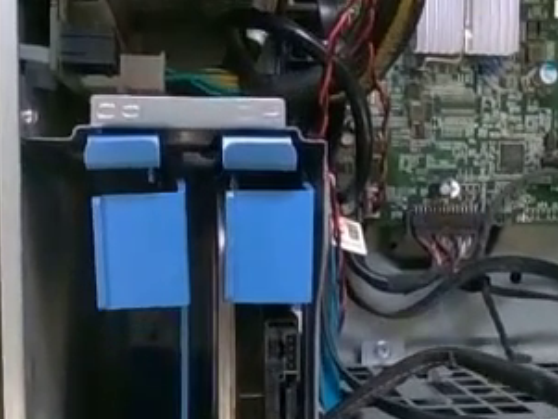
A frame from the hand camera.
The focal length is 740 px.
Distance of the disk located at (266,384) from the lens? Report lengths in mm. about 174 mm
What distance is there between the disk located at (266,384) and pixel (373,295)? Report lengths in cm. about 15.4 cm
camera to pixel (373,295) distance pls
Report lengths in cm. about 32.2 cm
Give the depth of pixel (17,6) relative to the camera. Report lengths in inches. about 6.0 in
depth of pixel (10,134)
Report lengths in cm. about 15.1 cm
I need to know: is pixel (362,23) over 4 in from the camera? yes
